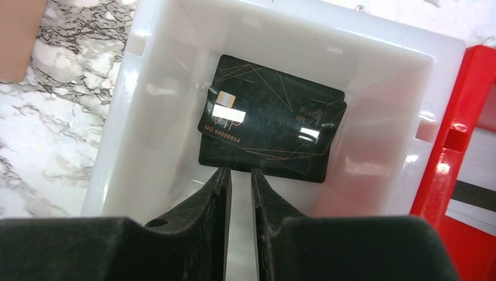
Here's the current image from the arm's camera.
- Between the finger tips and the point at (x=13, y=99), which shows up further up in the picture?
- the point at (x=13, y=99)
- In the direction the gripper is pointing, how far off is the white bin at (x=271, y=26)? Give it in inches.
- 1.2 in
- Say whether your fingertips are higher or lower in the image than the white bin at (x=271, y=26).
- lower
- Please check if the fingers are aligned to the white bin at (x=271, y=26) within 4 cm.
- no
